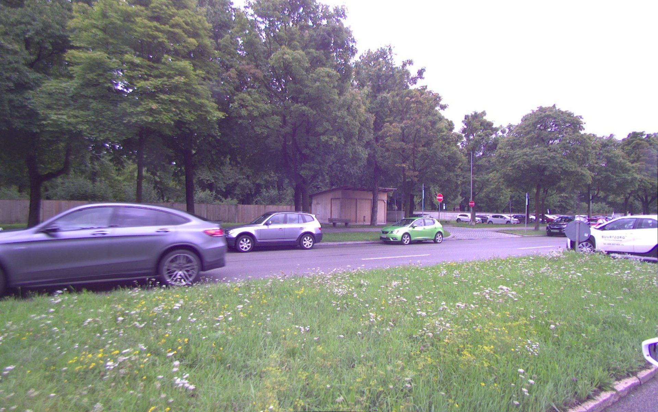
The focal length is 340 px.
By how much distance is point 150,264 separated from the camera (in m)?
6.23

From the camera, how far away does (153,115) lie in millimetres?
11743

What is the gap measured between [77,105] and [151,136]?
9.47 feet

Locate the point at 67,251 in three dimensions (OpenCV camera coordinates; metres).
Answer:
(-4.69, 0.73, 5.99)

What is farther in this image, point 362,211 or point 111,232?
point 362,211

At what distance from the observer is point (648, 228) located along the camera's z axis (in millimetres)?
10808

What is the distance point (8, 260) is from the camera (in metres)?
5.24

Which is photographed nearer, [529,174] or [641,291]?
[641,291]

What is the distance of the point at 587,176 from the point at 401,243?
28347mm

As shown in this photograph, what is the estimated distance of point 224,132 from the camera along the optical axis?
22.2m

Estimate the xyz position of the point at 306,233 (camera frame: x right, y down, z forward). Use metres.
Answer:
(-1.12, 1.08, 14.89)

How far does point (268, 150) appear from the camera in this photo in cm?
2174

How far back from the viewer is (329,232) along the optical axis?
20.4 meters

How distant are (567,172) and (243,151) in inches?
1155

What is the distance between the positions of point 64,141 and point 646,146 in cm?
5279

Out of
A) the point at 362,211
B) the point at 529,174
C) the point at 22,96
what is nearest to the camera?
the point at 22,96

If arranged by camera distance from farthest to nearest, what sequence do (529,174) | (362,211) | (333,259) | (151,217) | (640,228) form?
(362,211) → (529,174) → (640,228) → (333,259) → (151,217)

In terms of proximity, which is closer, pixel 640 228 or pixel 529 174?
pixel 640 228

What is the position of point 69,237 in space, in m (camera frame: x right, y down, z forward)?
(-4.37, 0.47, 5.63)

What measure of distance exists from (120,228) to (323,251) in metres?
7.53

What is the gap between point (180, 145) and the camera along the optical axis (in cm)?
2346

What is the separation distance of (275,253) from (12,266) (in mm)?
7267

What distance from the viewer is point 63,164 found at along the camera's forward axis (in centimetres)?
1890
